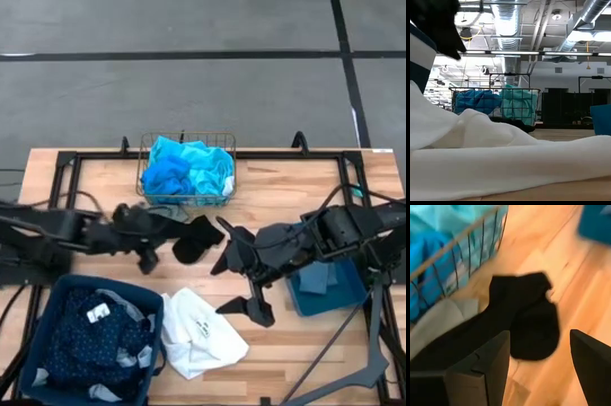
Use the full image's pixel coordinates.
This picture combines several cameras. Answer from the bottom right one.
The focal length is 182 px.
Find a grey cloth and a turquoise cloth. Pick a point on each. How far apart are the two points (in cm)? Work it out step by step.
Grey cloth: at (438, 323), depth ~ 25.1 cm
Turquoise cloth: at (438, 217), depth ~ 21.2 cm
Difference in the image plane ~ 13.0 cm
Depth difference = 25.1 - 21.2 = 3.9 cm
Straight-line distance = sqrt(difference in the image plane**2 + depth difference**2) = sqrt(13.0**2 + 3.9**2) = 13.6 cm
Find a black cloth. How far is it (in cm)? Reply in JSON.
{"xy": [527, 314], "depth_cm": 29.4}
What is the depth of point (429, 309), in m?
0.25
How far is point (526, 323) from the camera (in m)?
0.29
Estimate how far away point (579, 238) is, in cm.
40.1
